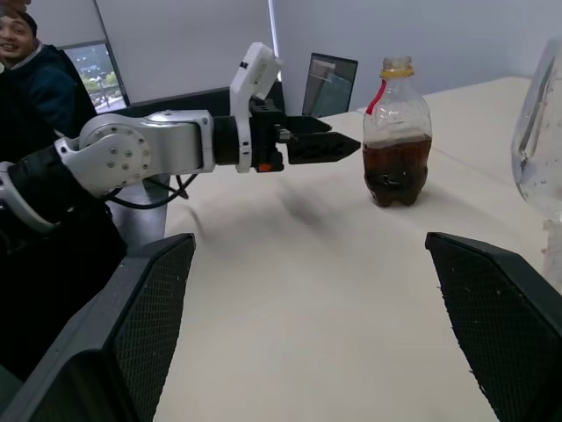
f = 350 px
How far into the scene is the dark monitor located at x=330, y=83, counting from the camera in metres?
=> 0.933
Could you tell me how far apart point x=262, y=262 and the dark monitor located at x=330, y=83 really are in metres?
=> 0.735
Depth order question: does point x=501, y=339 come after point x=391, y=160 going away from the camera? True or false?
=> false
Find the depth of point x=364, y=289. (Unit: metres)
=> 0.280
Point x=403, y=94: more than 0.6 metres from the lens or not? True or false?
=> false
what depth is point x=400, y=147 at
(Unit: metres)
=> 0.349
depth from camera for point x=262, y=262
(Unit: metres)
=> 0.332
Depth reading at point x=239, y=261 in metres?
=> 0.338
